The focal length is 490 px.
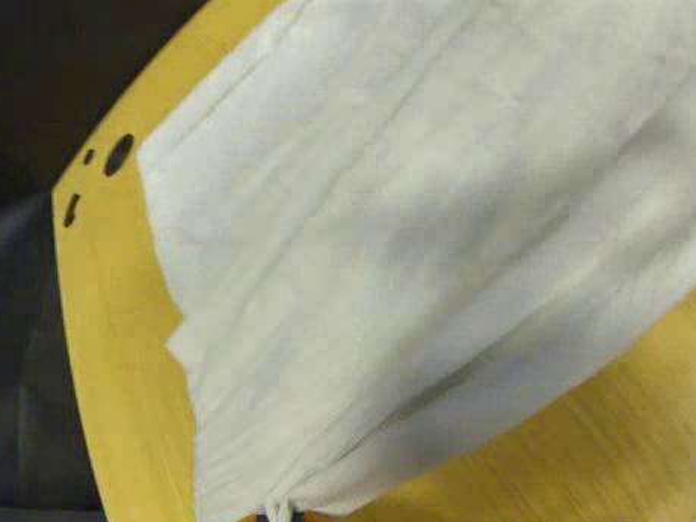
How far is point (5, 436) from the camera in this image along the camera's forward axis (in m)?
0.484

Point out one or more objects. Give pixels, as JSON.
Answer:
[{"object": "white trousers", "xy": [476, 166]}]

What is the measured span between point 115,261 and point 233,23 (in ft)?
0.989

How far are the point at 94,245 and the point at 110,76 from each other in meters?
0.256

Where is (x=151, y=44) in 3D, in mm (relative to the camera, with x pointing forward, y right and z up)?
(506, -227, 311)

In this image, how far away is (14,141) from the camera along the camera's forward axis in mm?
468

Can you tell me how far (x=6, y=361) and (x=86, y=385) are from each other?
28.0 cm

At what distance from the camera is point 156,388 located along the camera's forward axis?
30.7 centimetres

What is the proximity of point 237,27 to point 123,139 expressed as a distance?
0.185 meters

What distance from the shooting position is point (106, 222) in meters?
0.432

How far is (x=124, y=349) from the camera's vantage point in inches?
13.64

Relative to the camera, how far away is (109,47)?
46.8 centimetres

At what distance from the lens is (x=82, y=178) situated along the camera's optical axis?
509mm

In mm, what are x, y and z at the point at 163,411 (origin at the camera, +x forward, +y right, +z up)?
(295, -124, -115)

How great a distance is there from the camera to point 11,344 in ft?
1.742
